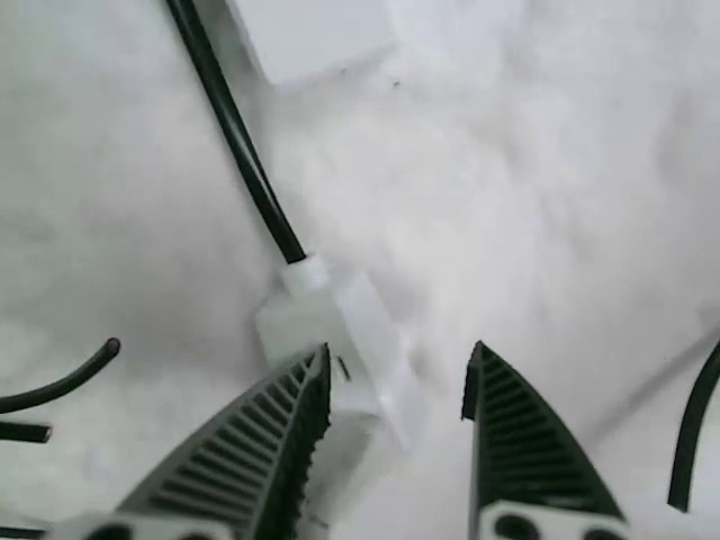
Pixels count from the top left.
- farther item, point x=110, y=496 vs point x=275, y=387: point x=110, y=496
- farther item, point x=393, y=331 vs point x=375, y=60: point x=393, y=331
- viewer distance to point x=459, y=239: 5 inches
